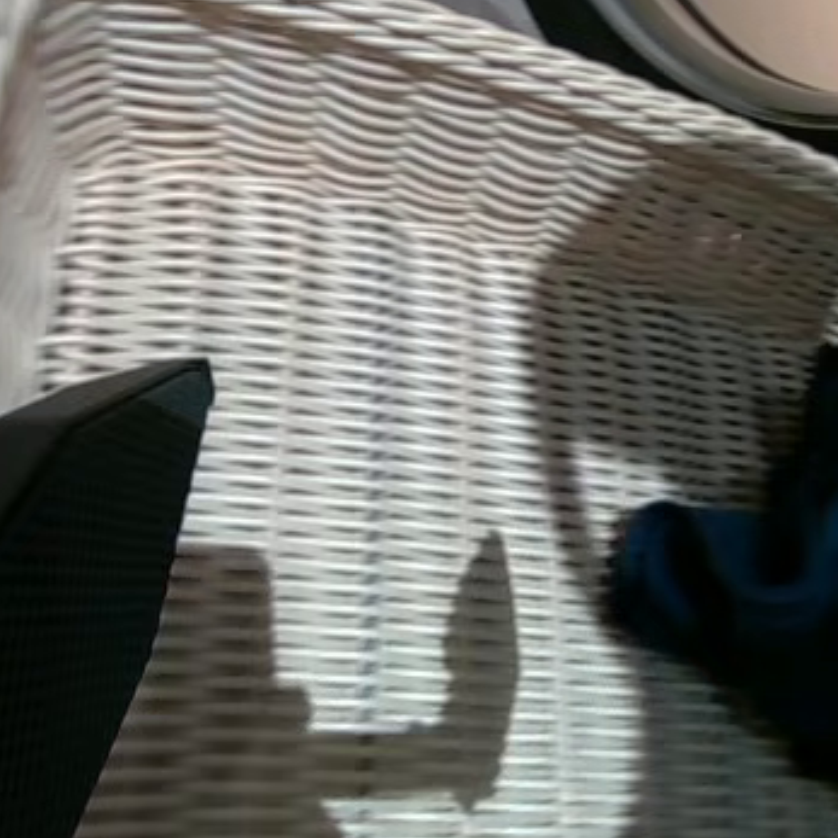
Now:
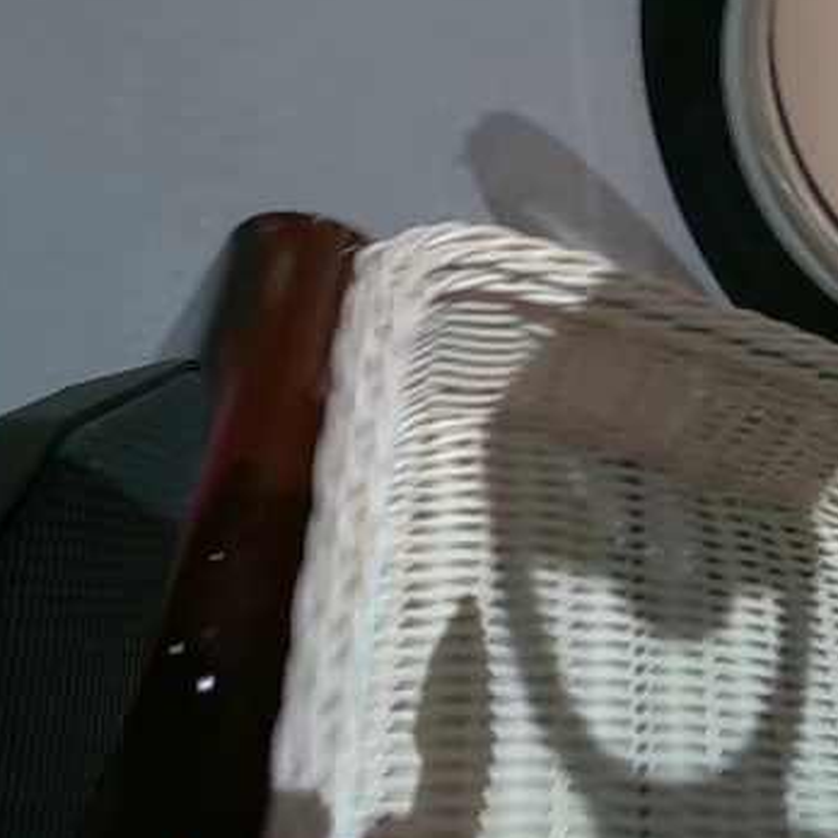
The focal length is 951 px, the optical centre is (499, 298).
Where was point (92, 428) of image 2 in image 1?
on the gripper
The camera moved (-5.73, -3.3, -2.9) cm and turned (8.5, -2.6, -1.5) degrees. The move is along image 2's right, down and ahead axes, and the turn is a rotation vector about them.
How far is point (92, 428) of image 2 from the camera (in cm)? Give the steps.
In image 1: it moves with the camera, so can't triangulate
Depth by eye: about 8.4 cm
